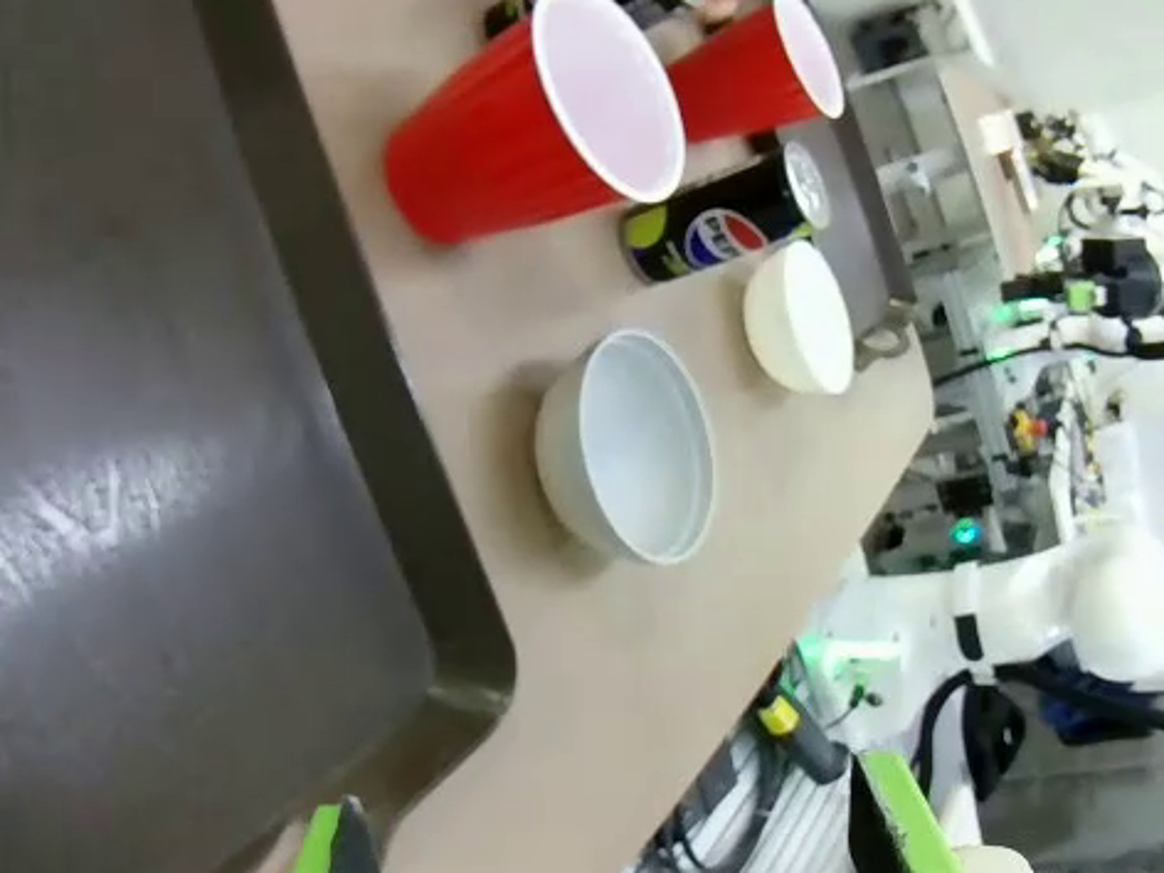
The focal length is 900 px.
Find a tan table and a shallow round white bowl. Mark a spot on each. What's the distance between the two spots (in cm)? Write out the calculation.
Tan table: at (610, 664), depth ≈ 43.6 cm
Shallow round white bowl: at (632, 447), depth ≈ 45.8 cm
Offset in the image plane ≈ 10.9 cm
Depth offset = 45.8 - 43.6 = 2.2 cm
Straight-line distance = √(offset in the image plane² + depth offset²) = √(10.9² + 2.2²) = 11.1 cm
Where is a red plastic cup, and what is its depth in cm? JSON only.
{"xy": [501, 129], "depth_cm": 32.2}
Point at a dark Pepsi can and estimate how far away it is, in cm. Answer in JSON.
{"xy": [721, 225], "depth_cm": 48.1}
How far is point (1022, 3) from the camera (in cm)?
392.8
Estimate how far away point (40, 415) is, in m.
0.237
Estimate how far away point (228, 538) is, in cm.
28.4
